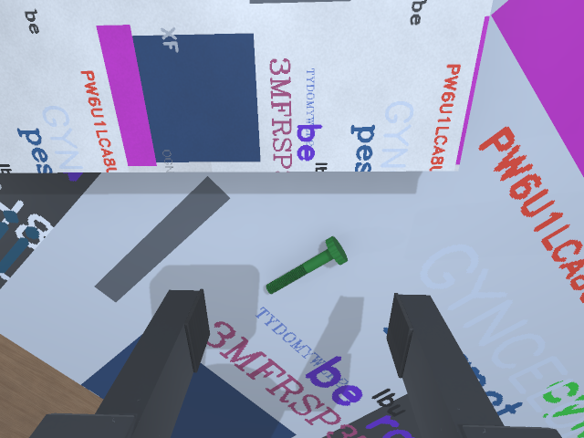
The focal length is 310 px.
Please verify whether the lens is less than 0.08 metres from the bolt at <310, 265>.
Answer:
No
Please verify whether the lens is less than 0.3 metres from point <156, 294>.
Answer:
Yes
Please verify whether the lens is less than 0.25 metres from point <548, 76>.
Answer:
Yes
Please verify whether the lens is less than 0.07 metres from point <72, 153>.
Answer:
No
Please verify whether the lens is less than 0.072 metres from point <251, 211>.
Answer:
No
